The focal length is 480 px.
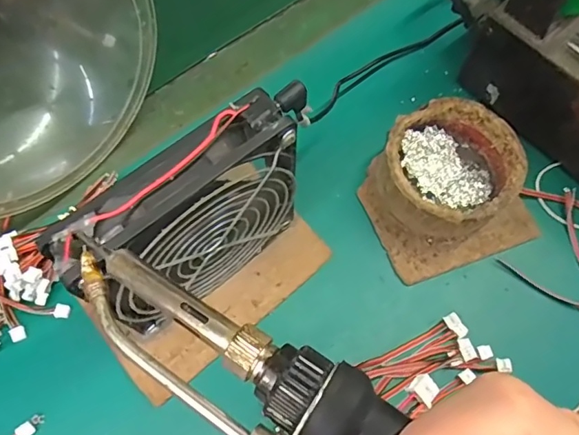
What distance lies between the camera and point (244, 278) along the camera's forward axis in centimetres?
30.9

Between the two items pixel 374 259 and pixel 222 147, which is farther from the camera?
pixel 374 259

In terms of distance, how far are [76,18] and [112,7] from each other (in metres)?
0.028

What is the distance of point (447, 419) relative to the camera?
98mm

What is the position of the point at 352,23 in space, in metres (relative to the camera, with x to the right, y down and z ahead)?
(0.051, -0.157, 0.390)

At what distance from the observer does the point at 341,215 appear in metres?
0.327

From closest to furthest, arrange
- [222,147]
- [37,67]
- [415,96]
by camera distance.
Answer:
1. [222,147]
2. [37,67]
3. [415,96]

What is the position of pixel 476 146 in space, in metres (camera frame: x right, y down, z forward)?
(0.132, -0.050, 0.340)

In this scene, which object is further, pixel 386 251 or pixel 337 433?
pixel 386 251

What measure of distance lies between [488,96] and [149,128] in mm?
250

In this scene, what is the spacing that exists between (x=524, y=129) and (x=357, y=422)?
0.998ft

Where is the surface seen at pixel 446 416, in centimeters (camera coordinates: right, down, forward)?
(3.2, 4.1, 9.8)

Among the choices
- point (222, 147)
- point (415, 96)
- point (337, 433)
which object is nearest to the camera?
point (337, 433)

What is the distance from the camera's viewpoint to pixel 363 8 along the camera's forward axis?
39.6 cm

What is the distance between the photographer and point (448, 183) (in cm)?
32.6

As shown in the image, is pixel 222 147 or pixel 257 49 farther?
pixel 257 49

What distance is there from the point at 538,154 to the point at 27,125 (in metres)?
0.352

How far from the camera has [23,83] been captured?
0.312 meters

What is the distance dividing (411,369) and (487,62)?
0.214 meters

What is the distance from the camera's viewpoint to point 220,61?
375mm

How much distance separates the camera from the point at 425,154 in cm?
33.1

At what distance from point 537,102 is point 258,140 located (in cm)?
21.6

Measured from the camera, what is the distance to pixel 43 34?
30.2 cm
